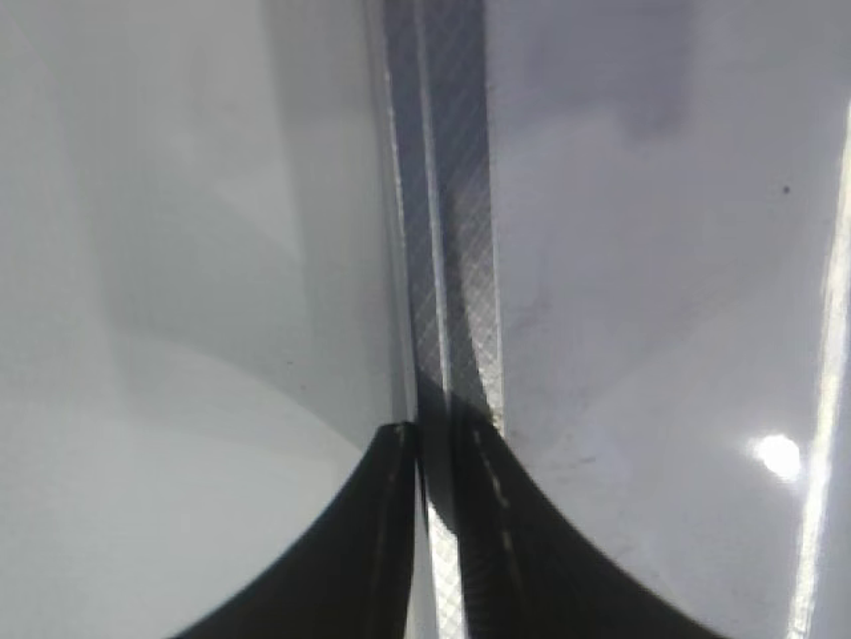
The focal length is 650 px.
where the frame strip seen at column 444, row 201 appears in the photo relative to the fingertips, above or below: Above.
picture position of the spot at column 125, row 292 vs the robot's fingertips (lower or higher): Higher.
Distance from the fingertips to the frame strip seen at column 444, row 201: 52 mm.
